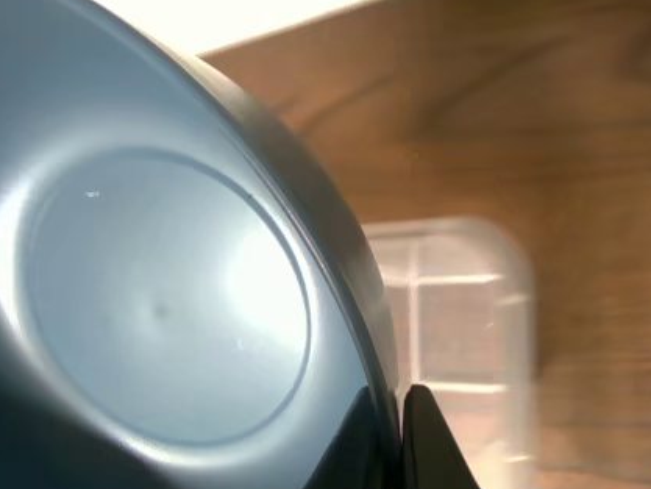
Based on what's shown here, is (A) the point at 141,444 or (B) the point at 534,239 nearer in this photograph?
(A) the point at 141,444

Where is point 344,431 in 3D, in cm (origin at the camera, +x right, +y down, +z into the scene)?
(0.3, 2.8, 7.7)

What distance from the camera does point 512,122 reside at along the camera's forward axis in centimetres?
31.6

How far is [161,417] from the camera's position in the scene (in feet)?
0.523

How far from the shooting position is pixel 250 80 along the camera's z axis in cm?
43.5

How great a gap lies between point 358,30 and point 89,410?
32.1 cm

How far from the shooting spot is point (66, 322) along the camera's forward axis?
0.161 metres

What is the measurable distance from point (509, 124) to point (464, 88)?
42 mm

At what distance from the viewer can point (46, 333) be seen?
162 mm

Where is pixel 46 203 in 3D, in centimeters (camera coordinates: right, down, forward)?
(-7.7, -1.1, 15.1)

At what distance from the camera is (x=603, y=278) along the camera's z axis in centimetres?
27.9

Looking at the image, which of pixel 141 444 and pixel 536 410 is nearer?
pixel 141 444

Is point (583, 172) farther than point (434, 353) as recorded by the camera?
No

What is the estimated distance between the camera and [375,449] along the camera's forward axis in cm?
7.6

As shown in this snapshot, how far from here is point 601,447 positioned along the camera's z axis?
271 millimetres

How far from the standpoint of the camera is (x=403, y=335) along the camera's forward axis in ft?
1.106

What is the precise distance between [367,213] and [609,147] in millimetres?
164

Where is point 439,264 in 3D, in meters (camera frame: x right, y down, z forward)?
(0.076, 0.014, 0.331)

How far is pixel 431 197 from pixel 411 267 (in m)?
0.050

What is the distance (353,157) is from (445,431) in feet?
1.032

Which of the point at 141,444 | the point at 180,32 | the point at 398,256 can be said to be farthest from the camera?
the point at 180,32

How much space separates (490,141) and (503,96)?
1.22 inches

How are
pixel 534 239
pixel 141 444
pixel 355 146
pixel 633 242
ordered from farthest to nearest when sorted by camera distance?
pixel 355 146 > pixel 534 239 > pixel 633 242 > pixel 141 444
